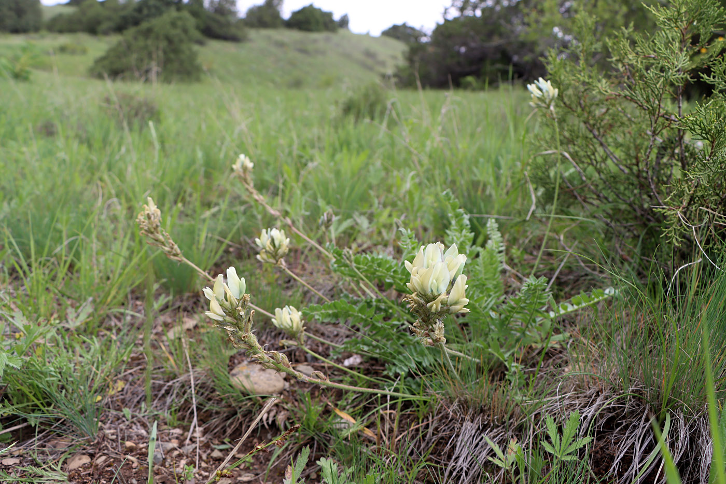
<question>How distant is the long slender stem @ 555,199 from the cream-colored flower cluster @ 438,277 (centimeters)?</question>
<answer>approx. 25.8 cm</answer>
<question>In this image, is the cream-colored flower cluster @ 438,277 narrower than 9.2 cm?</question>
<answer>yes</answer>
<question>How far does the cream-colored flower cluster @ 438,277 lie from the point of view of this shot (centimeters)?</question>
<answer>approx. 34.0 cm</answer>
<question>What's the real length of the long slender stem @ 555,199, longest dimension (centimeters)?</question>
<answer>approx. 16.2 cm</answer>
